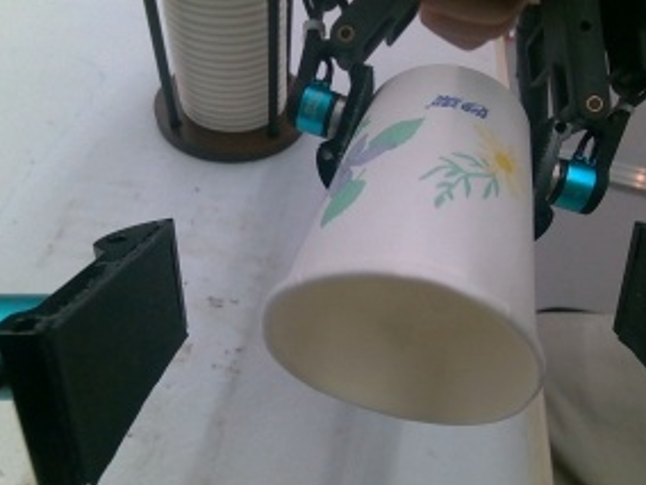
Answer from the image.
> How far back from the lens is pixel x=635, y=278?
8.6 centimeters
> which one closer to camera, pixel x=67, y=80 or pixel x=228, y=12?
pixel x=228, y=12
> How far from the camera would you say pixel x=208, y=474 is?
21.2 centimeters
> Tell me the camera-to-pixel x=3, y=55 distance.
38.4 centimeters
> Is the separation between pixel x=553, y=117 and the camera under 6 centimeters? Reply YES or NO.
NO
